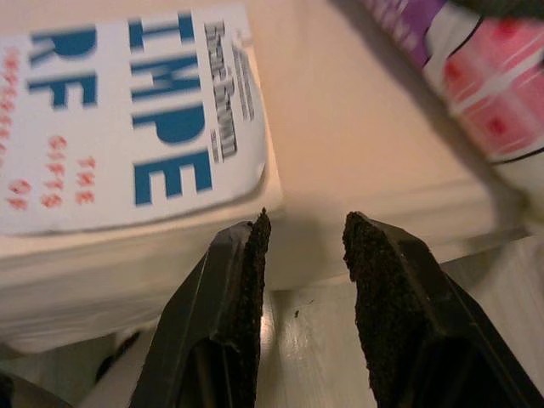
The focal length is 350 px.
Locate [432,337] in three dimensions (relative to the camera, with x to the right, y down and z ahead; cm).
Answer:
(2.8, 2.4, 6.0)

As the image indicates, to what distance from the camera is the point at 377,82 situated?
0.23 metres

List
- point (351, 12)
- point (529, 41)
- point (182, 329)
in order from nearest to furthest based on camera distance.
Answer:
point (182, 329), point (529, 41), point (351, 12)

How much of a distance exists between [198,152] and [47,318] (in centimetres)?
16.4

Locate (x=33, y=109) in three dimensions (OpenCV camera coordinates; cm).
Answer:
(-13.6, -5.2, 19.7)

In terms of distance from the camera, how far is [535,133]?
6.66 inches

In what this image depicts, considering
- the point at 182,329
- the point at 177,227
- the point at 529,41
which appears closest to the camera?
the point at 182,329

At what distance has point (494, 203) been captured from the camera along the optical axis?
22.6 centimetres

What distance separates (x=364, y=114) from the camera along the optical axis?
22.5cm

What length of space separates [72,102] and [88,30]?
0.204 ft

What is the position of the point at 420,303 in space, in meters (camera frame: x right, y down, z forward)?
(0.028, 0.019, 0.064)

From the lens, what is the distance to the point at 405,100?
227mm

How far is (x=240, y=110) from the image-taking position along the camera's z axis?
0.20 metres

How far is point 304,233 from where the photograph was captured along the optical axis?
0.723 ft

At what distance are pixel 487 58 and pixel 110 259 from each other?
0.23 meters

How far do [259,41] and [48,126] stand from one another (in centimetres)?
14.2

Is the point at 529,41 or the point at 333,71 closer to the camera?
the point at 529,41

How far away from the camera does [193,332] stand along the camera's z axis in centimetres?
6.2

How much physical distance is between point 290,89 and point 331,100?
0.03 metres

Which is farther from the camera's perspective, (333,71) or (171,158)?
(333,71)

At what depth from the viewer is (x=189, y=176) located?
17.7 centimetres

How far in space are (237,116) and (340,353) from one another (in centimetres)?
55.0

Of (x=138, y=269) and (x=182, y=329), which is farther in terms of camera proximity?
(x=138, y=269)
